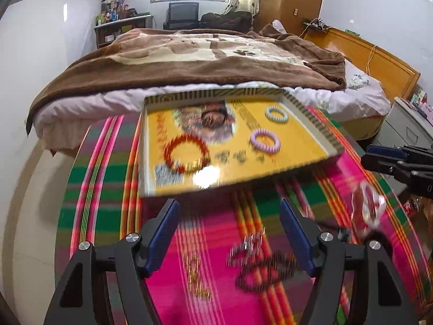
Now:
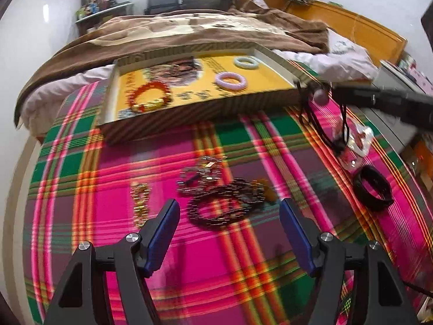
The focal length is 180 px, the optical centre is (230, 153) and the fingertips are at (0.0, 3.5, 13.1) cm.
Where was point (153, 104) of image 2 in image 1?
[193, 167]
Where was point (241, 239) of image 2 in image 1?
[276, 301]
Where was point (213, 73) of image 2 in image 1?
[247, 127]
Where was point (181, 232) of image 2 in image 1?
[230, 297]
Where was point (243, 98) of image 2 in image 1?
[282, 172]
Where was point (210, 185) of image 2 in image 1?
[253, 258]
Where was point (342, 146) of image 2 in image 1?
[359, 214]
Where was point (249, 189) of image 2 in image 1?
[285, 260]
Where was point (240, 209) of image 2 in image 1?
[276, 276]
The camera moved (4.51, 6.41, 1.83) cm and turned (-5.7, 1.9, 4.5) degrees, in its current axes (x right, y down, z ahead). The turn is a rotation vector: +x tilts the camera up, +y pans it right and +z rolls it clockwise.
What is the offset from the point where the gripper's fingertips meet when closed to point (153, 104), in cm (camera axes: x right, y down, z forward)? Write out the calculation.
Same point in image 1: (193, 167)
Lens distortion: too large to triangulate
Depth: about 21.9 cm
Right of the camera: about -10.3 cm
Down from the camera: about -6.7 cm
From the fingertips = (right, down, depth) - fingertips = (-10.3, -6.7, 21.9) - (0.0, 3.5, 13.1) = (-10.3, -10.2, 8.8) cm
Would closing now pinch that exact spot? no
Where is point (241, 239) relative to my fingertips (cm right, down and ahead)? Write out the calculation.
Same point in image 1: (276, 301)
Lens distortion: too large to triangulate
Depth: about 13.4 cm
Right of the camera: about 0.8 cm
Down from the camera: about 6.9 cm
From the fingertips = (right, down, depth) - fingertips = (0.8, 6.9, 13.4) - (0.0, 3.5, 13.1) = (0.8, 3.4, 0.3) cm
Would closing now pinch that exact spot? no
